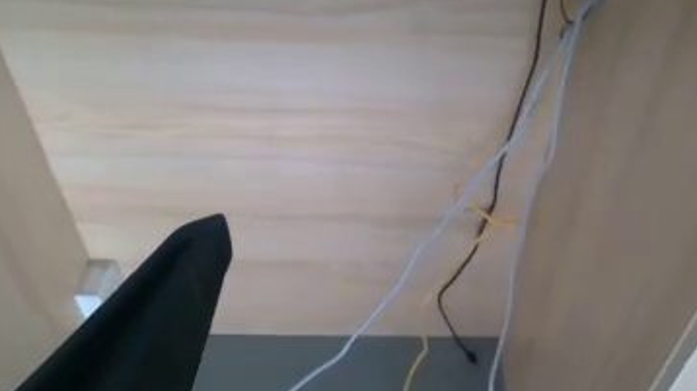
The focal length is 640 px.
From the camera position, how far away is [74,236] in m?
1.066

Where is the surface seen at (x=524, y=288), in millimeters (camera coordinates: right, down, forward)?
(286, 154, 1023)

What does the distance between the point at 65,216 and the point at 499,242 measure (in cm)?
66.6

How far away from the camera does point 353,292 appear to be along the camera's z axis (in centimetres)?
115.0

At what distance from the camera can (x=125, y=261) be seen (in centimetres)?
113.6

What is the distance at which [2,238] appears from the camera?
2.915ft

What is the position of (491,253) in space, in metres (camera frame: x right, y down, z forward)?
(0.241, 0.102, 1.071)

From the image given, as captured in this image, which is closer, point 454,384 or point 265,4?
point 265,4

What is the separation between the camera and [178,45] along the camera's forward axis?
2.890 ft

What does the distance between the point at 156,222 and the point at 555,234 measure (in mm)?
614

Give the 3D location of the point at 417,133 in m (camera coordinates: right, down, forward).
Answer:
(0.101, -0.082, 0.933)

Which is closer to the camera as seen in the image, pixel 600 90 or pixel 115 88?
pixel 600 90

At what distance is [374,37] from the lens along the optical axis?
0.852 metres

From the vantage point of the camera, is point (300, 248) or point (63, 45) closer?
point (63, 45)

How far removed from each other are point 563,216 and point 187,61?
0.523 m

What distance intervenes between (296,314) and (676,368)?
77.5 centimetres

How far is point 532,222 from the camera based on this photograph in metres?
0.985

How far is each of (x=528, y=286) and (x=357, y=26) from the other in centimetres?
46.7

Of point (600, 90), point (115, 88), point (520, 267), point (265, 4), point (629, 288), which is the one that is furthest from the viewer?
point (520, 267)

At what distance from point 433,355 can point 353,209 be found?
0.346 meters

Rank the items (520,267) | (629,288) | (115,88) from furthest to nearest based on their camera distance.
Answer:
(520,267) > (115,88) > (629,288)

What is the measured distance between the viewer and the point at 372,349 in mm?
1196

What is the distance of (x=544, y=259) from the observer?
0.911m
